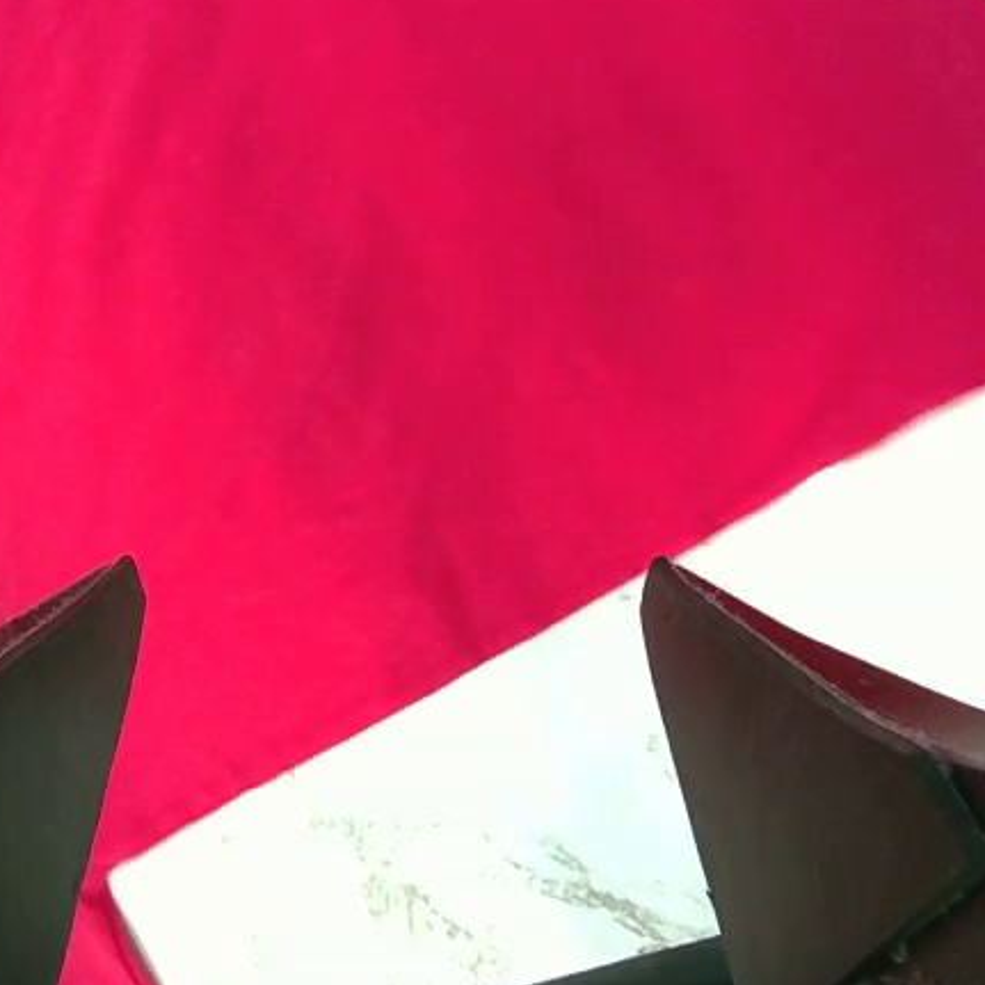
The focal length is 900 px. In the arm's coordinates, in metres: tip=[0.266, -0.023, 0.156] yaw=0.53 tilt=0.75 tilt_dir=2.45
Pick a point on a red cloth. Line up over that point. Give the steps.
Red cloth: at (382, 275)
Going straight down, the gripper lands at: (531, 453)
Error right in the image ~ -0.048 m
Error up in the image ~ 0.056 m
Image right, in the arm's axes = (cos(yaw), sin(yaw)) = (cos(0.53), sin(0.53)) = (0.863, 0.506)
Image up, in the arm's axes = (-sin(yaw), cos(yaw)) = (-0.506, 0.863)
Move = error right * image right + error up * image up = -0.048 * (0.863, 0.506) + 0.056 * (-0.506, 0.863) = (-0.070, 0.024) m
Goal = tip + move = (0.266, -0.023) + (-0.070, 0.024) = (0.196, 0.001) m
Distance to move = sqrt((-0.070)**2 + 0.024**2) = 0.074 m
Already lined up (within 0.02 m)? 0.074 >= 0.02, so no
